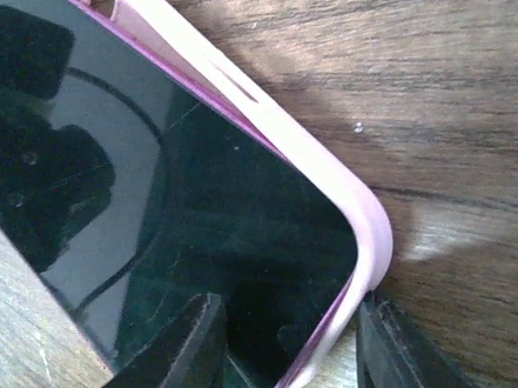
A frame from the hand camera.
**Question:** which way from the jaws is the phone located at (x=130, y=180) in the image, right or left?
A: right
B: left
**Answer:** B

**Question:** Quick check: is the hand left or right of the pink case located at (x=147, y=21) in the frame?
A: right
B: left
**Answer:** A

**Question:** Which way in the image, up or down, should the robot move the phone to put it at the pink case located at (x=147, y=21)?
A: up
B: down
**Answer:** A

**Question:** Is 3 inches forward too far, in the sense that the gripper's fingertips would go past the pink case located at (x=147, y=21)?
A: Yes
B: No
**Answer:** A

